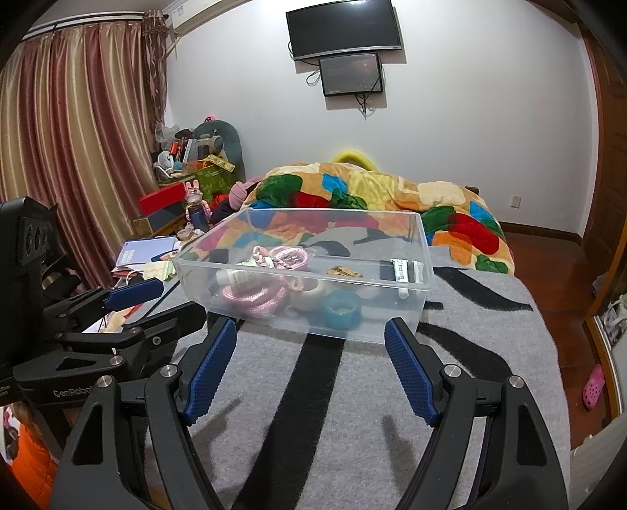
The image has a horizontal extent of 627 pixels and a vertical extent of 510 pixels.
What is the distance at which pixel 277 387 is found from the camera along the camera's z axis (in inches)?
7.05

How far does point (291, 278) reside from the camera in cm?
19.5

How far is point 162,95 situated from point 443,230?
236.3cm

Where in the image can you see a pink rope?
(254, 298)

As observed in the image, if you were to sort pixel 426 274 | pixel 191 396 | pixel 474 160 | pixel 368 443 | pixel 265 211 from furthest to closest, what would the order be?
pixel 474 160
pixel 265 211
pixel 426 274
pixel 368 443
pixel 191 396

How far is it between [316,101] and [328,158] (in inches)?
17.56

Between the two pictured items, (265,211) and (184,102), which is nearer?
(265,211)

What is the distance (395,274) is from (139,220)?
1.292 metres

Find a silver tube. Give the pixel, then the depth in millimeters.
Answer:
(403, 271), 278 millimeters

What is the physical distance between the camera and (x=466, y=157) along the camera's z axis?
1.306 metres

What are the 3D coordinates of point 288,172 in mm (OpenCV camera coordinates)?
(-68, -313, 817)

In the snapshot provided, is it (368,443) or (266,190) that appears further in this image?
(266,190)

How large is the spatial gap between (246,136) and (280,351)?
1.914 m

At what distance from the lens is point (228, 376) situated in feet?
0.627

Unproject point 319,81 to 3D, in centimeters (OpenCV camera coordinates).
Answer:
(8.1, -124.0, 133.5)

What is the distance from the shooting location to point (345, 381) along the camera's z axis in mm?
178

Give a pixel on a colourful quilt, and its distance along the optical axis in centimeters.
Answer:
[352, 192], 82.5 centimeters

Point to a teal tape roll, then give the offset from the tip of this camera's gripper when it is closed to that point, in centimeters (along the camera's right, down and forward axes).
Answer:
(343,310), offset (2.8, 0.5, 6.8)

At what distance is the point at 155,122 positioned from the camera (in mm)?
1574

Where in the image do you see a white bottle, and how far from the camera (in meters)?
[239, 279], 0.217 meters

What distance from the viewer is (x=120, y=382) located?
6.8 centimetres

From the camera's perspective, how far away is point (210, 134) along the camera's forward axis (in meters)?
1.662

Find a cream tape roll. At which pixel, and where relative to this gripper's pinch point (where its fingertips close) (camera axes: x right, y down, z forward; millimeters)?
[309, 294], offset (0, -9, 70)
